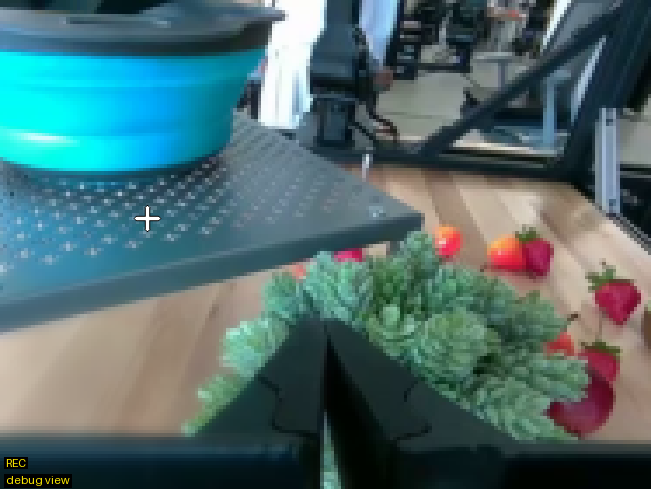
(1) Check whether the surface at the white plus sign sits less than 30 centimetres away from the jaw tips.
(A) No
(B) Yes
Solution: (B) Yes
